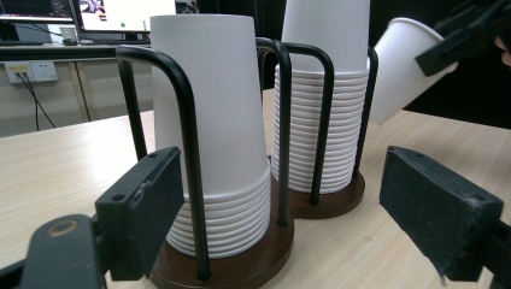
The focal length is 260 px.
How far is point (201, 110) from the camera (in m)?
0.129
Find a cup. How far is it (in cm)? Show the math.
Position in the image: (409, 37)
Edges: (378, 40), (419, 94)
Apparent size = sqrt((419 - 378)**2 + (94 - 40)**2) = 68 px
Real size ~ 6.7 cm
Distance = focal length * real size / apparent size = 260 * 6.7 / 68 = 25.6 cm
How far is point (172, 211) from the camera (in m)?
0.089
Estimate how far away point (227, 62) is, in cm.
12.6
